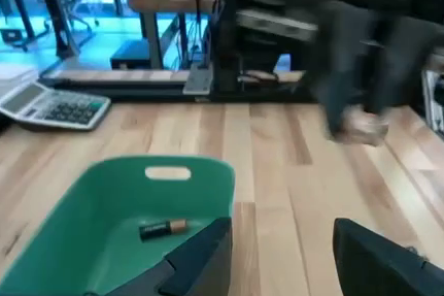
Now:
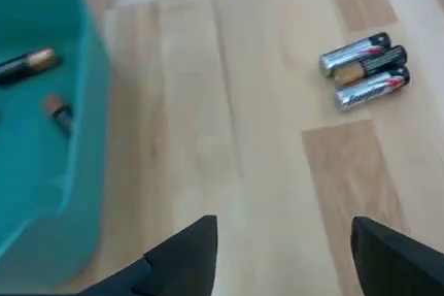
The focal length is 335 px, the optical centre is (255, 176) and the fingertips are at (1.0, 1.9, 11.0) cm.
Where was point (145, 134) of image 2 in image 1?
[244, 289]
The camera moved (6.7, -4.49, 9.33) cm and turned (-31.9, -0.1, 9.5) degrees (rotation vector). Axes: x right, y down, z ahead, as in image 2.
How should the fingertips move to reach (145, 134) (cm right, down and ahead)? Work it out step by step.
Same point in image 1: (244, 289)
Lens distortion: small
With the camera's turn undone = (244, 289) rotated by (31.9, 0.1, -9.5) degrees = (248, 98)
Parallax in x = 248 - 145 = 103 px
Pixels from centre = 248 - 255 = -7 px
Depth = (focal length * move right - pixels from centre * move ahead) / parallax = (335 * 6.7 - (-7) * 9.33) / 103 = (2244.5 - (-65.31)) / 103 = 2309.81 / 103 = 22.4 cm
Right of the camera = (x - centre x) * depth / focal length = (145 - 255) * 22.4 / 335 = -7.4 cm
Down from the camera = (y - centre y) * depth / focal length = (134 - 176) * 22.4 / 335 = -2.8 cm
Offset = (right, down, depth) - fingertips = (-7.4, -2.8, 22.4) - (1.0, 1.9, 11.0) = (-8.4, -4.7, 11.4) cm
Between the fingers? no
